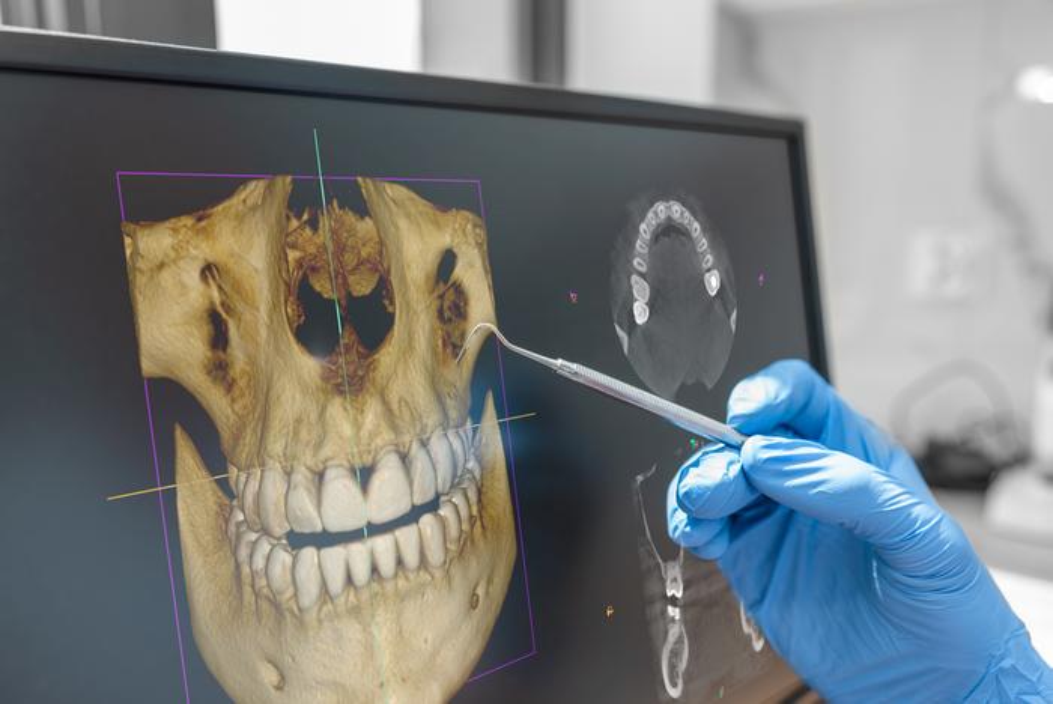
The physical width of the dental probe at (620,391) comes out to 7 mm.
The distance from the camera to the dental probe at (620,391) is 363 mm.
